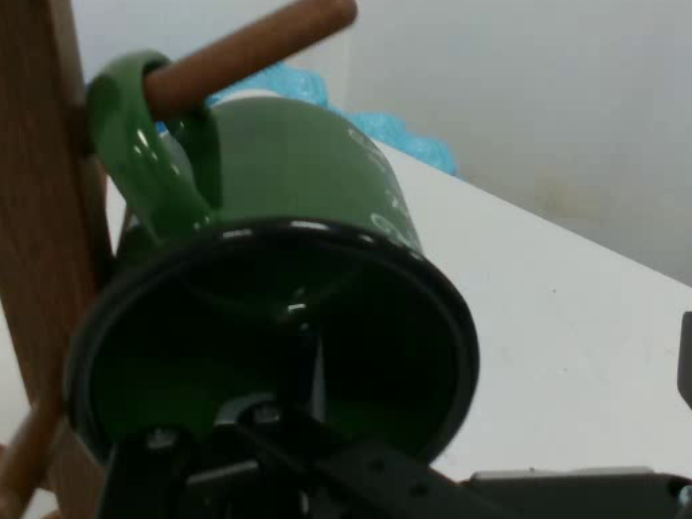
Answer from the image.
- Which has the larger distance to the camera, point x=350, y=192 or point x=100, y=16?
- point x=100, y=16
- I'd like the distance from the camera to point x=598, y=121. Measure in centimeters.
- approx. 92.1 centimetres
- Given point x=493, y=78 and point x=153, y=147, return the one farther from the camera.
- point x=493, y=78
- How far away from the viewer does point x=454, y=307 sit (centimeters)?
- approx. 17.2 centimetres
